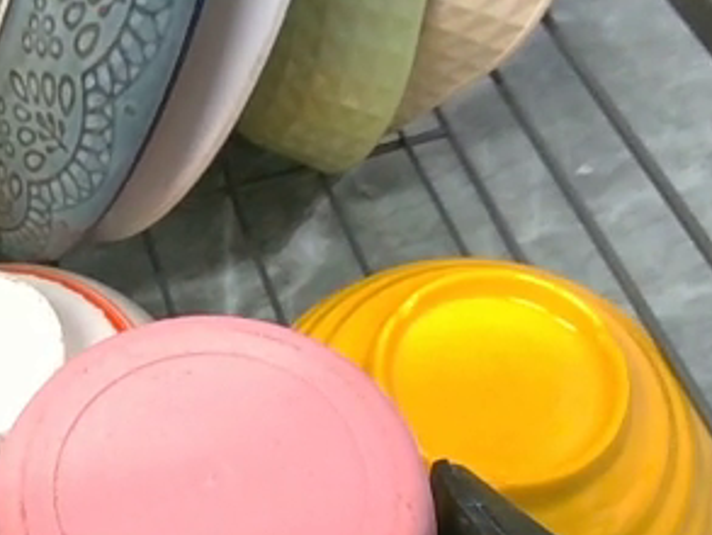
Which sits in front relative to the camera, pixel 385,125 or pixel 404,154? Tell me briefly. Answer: Pixel 385,125 is closer.
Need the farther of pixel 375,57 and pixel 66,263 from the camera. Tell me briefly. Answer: It would be pixel 66,263.
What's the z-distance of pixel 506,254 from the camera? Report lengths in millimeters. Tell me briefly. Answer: It's 329 mm away.
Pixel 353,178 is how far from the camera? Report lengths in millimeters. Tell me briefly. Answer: Maybe 344 mm.
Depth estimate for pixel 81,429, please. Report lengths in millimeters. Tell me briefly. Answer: 117 mm.
